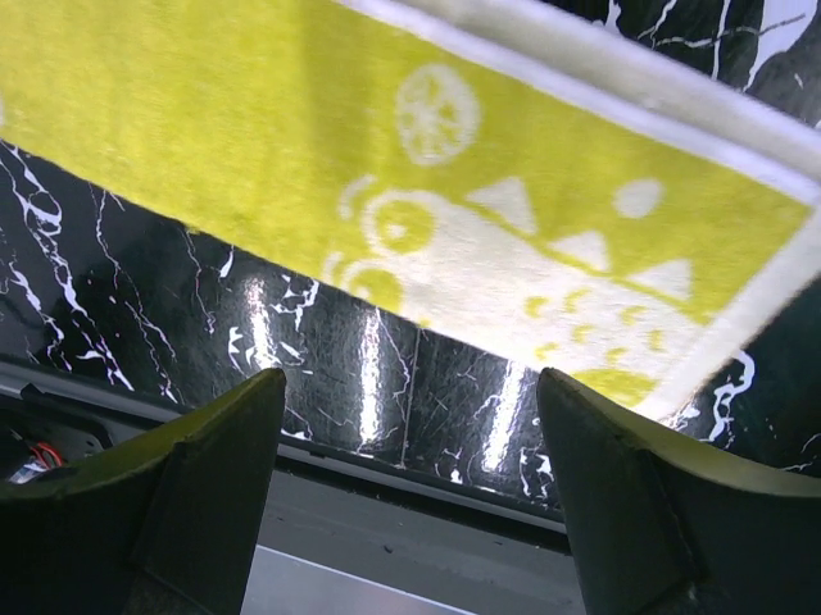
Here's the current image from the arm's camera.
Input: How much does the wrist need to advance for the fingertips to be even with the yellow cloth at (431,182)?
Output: Still 7.5 cm.
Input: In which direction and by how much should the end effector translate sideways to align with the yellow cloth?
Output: For the yellow cloth: 0.8 cm right.
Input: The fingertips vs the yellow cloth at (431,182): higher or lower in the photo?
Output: In the photo, the fingertips appear lower than the yellow cloth at (431,182).
